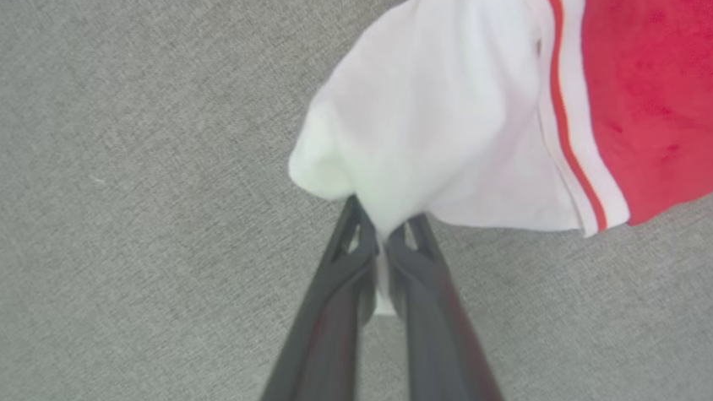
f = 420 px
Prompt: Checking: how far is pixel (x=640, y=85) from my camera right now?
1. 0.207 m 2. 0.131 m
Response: 2

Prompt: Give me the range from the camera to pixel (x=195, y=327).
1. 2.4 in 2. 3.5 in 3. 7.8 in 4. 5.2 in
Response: 3

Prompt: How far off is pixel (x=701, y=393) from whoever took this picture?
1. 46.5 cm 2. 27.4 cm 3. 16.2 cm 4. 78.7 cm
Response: 3

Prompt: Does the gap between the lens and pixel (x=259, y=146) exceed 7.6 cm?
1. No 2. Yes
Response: 2

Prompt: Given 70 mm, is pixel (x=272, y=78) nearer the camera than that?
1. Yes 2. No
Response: 2

